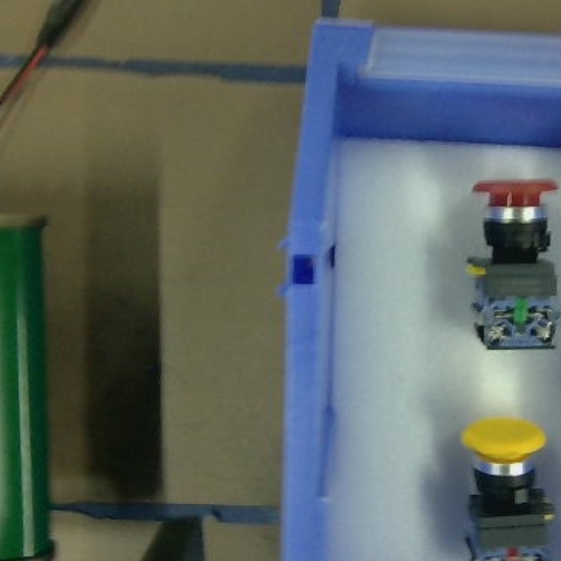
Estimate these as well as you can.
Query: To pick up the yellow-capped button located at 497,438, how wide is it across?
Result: around 39 mm
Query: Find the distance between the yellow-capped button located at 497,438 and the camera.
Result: around 349 mm
